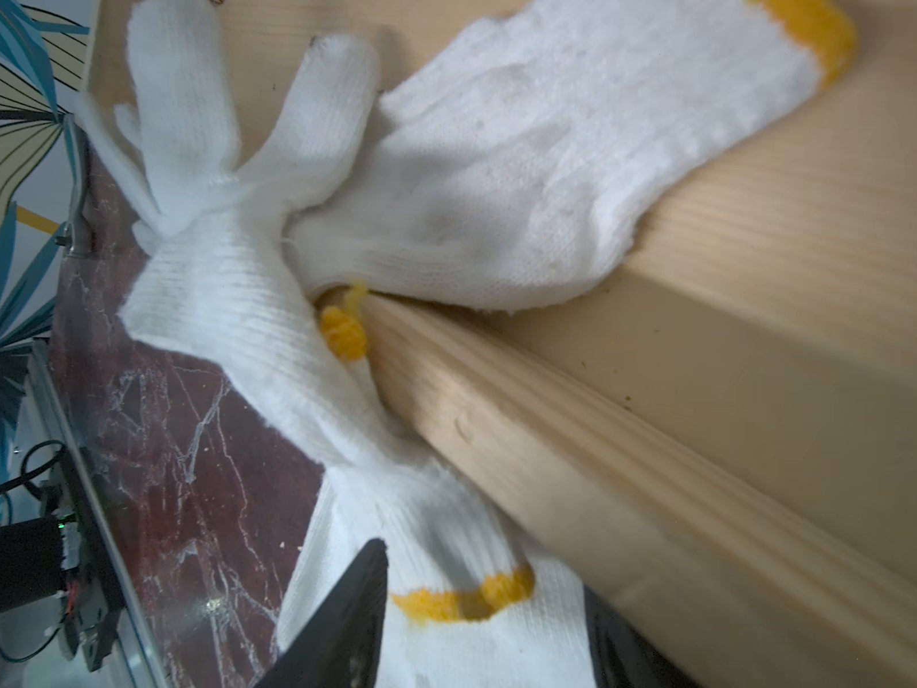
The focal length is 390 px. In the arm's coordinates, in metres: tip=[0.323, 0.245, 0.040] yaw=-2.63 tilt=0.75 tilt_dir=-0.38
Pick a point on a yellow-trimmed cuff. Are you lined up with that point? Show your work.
Yellow-trimmed cuff: pixel (464, 601)
Spot straight below the gripper: (484, 559)
Gap right in the image ≈ -0.004 m
Gap up in the image ≈ -0.009 m
Image right, in the arm's axes = (cos(yaw), sin(yaw)) = (cos(-2.63), sin(-2.63)) = (-0.872, -0.490)
Image up, in the arm's axes = (-sin(yaw), cos(yaw)) = (0.490, -0.872)
Move = gap right * image right + gap up * image up = -0.004 * (-0.872, -0.490) + (-0.009) * (0.490, -0.872) = (-0.001, 0.010) m
New position = tip + move = (0.323, 0.245) + (-0.001, 0.010) = (0.322, 0.255) m
Length of the move = sqrt((-0.001)^2 + 0.010^2) = 0.010 m
Lined up (within 0.02 m)? 0.010 < 0.02, so yes
